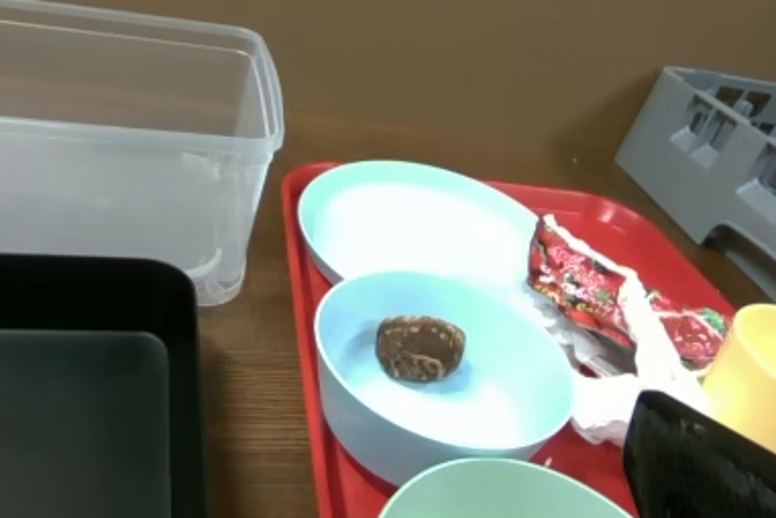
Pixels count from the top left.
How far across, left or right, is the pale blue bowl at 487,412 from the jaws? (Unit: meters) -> right: 0.088
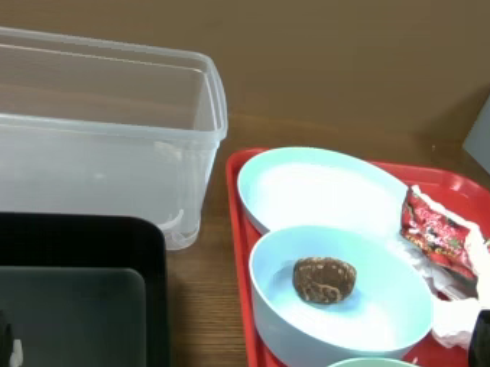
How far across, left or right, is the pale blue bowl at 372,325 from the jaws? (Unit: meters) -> right: 0.088
